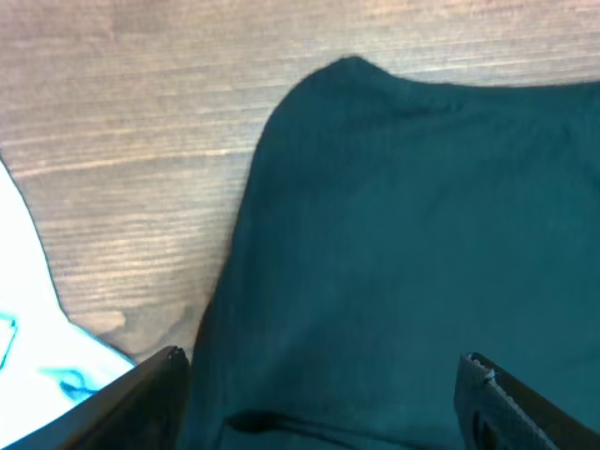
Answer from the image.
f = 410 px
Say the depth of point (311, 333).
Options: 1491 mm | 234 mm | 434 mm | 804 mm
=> 234 mm
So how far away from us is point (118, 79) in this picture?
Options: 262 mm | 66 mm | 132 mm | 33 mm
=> 262 mm
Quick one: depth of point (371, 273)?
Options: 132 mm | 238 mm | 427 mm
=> 238 mm
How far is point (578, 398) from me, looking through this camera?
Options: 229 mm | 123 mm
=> 229 mm
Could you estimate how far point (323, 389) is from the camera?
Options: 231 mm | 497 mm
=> 231 mm
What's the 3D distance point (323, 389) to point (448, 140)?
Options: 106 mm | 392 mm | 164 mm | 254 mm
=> 164 mm
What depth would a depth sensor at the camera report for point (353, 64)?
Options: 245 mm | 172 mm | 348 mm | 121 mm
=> 245 mm
